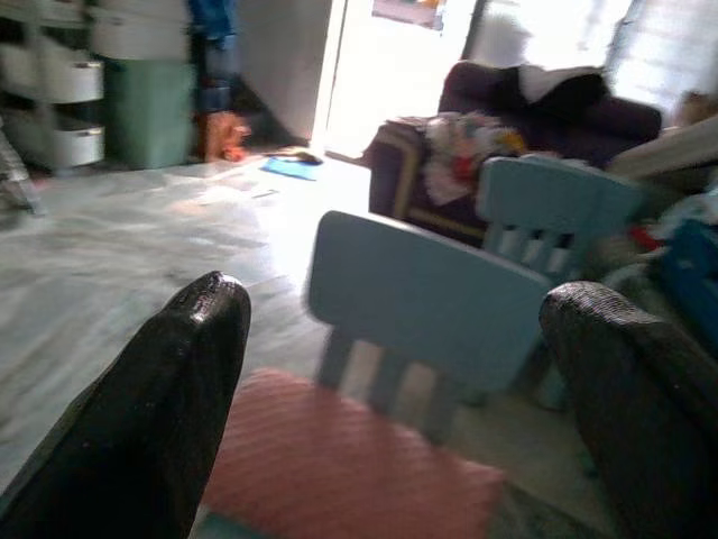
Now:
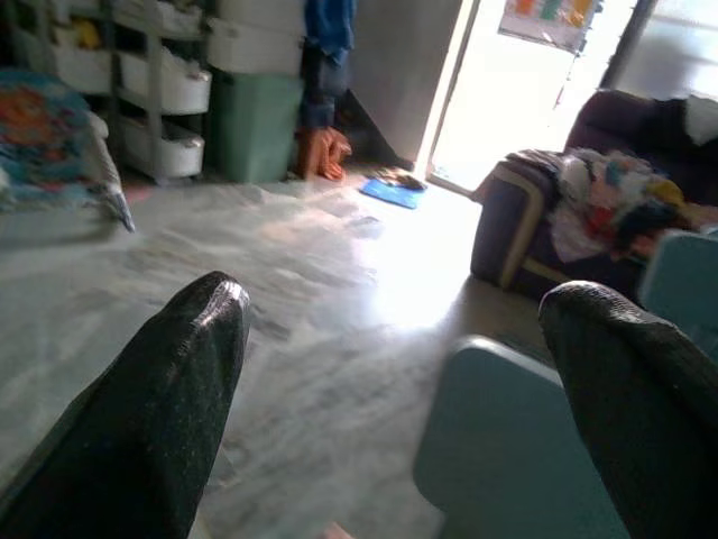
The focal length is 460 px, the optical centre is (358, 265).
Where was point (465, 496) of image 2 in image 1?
[337, 306]
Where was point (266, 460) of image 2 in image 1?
hidden
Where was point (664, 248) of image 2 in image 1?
[489, 171]
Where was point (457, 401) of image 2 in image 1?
[324, 245]
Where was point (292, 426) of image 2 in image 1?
hidden
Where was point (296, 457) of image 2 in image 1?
hidden
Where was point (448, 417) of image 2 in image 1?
[320, 257]
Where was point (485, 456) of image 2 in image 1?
[345, 275]
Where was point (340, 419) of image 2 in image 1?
[262, 342]
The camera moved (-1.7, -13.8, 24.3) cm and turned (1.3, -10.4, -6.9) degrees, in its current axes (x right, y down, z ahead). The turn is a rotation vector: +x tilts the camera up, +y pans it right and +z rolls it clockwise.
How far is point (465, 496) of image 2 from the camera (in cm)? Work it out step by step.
In image 1: (337, 306)
Lens distortion: small
Without the rotation = (337, 306) rotated by (-1.3, 10.4, 6.9) degrees = (415, 319)
Shift in y = 319 - 496 = -177 px
Pixels from centre = 319 - 265 = 54 px
Depth = (focal length * move down - pixels from centre * move ahead) / shift = (460 * (-13.8) - 54 * 24.3) / (-177) = (-6348 - 1312.2) / (-177) = -7660.2 / (-177) = 43.3 cm
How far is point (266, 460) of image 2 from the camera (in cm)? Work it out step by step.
In image 1: hidden, so can't triangulate
Estimated depth: about 97.0 cm
